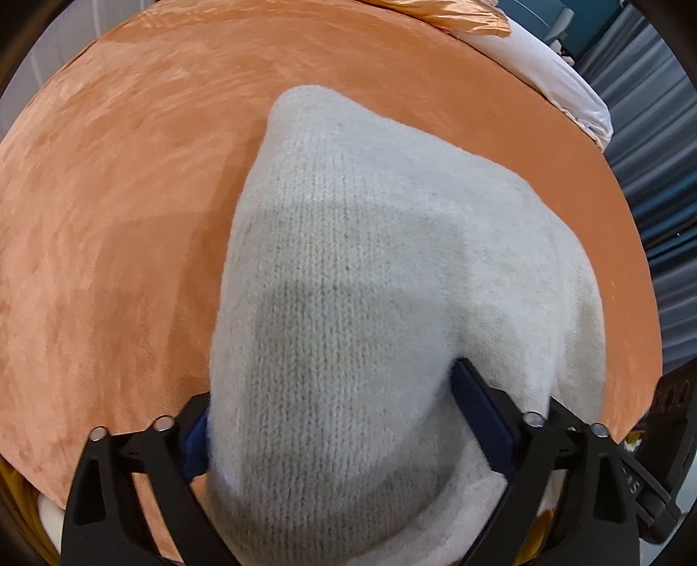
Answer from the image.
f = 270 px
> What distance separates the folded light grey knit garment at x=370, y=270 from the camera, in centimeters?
around 9.4 centimeters
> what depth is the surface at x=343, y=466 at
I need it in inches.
around 2.9 inches
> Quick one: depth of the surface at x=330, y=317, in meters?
around 0.084 meters
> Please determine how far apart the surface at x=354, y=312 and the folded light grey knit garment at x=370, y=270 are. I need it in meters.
around 0.017 meters
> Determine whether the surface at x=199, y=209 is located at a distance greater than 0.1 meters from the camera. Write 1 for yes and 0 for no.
1
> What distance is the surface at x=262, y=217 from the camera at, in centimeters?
around 9.0 centimeters
